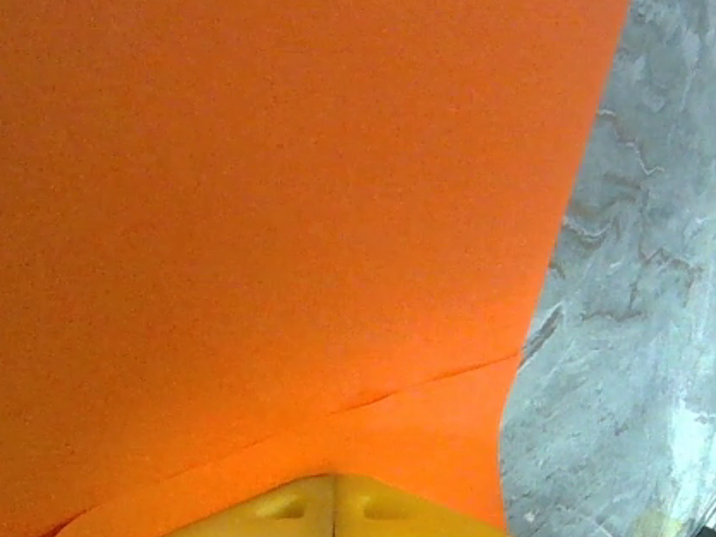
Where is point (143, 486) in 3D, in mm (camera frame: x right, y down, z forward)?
(-22, 22, 67)

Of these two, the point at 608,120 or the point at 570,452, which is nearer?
the point at 608,120

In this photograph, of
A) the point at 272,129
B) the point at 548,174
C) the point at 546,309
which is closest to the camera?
the point at 272,129

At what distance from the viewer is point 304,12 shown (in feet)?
0.208

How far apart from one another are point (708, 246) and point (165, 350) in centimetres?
19.6

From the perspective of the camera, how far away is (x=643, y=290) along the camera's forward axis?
176mm

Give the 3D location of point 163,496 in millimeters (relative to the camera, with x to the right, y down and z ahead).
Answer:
(-20, 24, 70)

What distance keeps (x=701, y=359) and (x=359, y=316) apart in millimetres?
220

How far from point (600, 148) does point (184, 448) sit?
0.095 m

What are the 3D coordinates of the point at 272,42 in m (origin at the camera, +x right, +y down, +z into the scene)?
(-0.008, -0.021, 0.062)

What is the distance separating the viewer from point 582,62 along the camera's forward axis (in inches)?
4.30

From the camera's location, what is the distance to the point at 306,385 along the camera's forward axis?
82 mm

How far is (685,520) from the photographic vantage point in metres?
0.365

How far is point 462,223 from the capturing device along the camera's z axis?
0.318ft

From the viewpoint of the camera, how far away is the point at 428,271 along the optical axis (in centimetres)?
9.4

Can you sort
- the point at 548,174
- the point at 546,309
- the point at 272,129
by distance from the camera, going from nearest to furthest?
the point at 272,129 < the point at 548,174 < the point at 546,309

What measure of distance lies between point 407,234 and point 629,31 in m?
0.065

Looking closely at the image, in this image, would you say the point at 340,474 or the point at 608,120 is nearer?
the point at 340,474

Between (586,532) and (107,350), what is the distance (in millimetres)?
196

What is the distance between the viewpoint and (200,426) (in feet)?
0.232

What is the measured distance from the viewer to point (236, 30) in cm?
5.8
